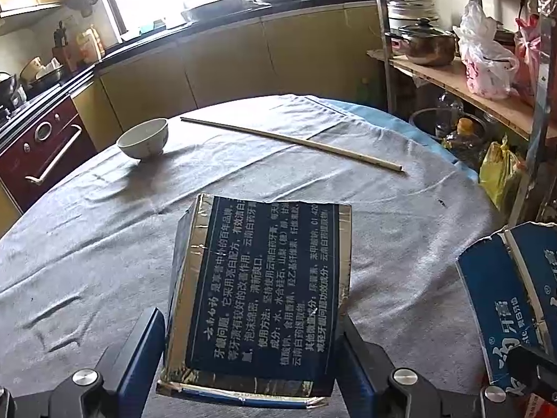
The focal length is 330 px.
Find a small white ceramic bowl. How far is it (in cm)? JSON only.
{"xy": [145, 146], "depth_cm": 61.4}
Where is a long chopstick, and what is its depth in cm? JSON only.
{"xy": [231, 127], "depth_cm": 65.7}
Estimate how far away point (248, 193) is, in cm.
46.8
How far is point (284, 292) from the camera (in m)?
0.098
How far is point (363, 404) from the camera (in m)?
0.073
